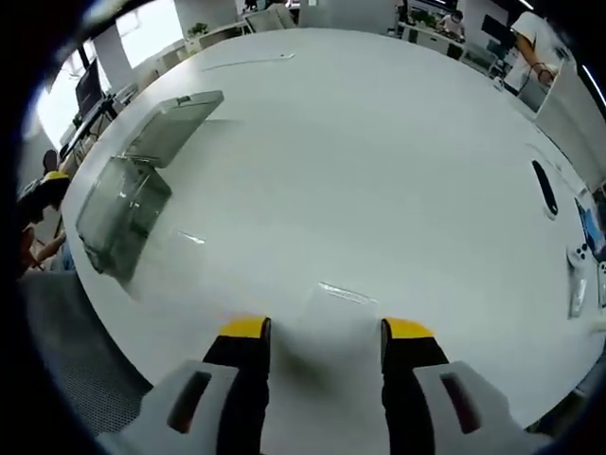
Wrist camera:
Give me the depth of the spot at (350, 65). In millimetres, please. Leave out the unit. 294
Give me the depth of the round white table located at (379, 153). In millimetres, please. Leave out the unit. 181
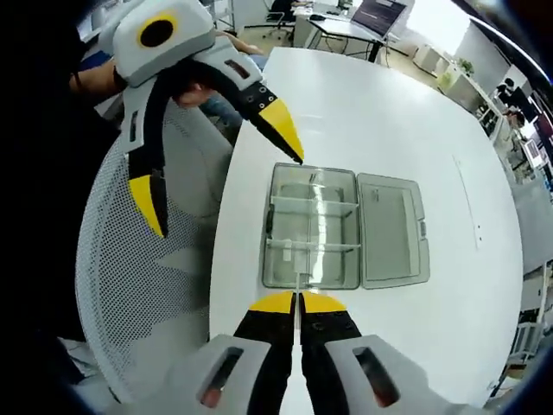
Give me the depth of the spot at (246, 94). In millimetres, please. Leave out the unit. 109
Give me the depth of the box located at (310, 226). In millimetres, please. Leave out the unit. 265
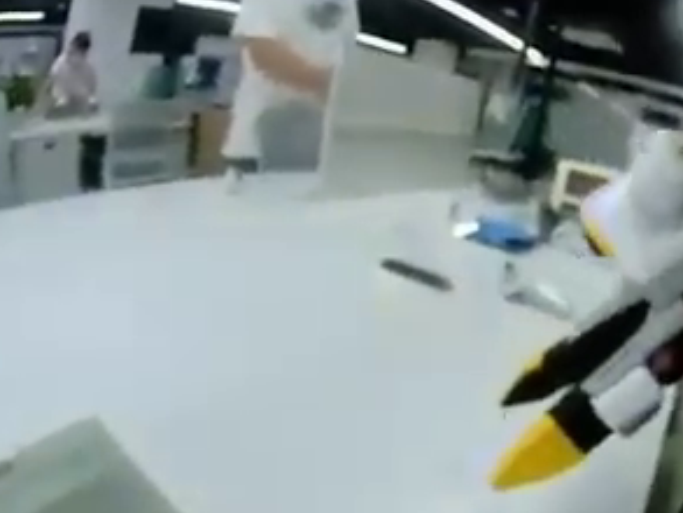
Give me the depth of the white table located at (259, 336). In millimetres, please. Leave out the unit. 510
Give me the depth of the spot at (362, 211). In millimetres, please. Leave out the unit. 1117
